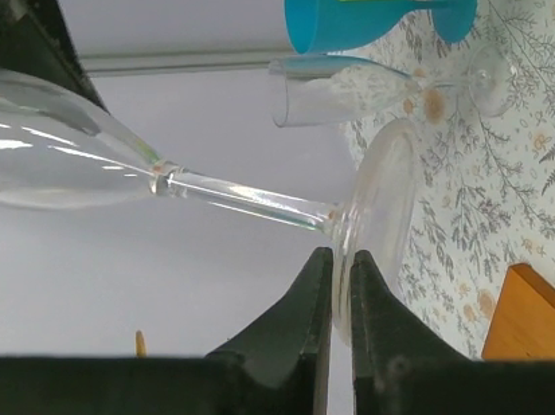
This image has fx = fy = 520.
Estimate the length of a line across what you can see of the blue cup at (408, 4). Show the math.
Actual size ≈ 18.2 cm
Endpoints: (285, 4), (476, 4)
Size in the image = 476 - 285 = 191 px
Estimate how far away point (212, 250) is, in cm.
70.1
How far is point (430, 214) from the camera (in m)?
0.626
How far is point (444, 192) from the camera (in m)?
0.592
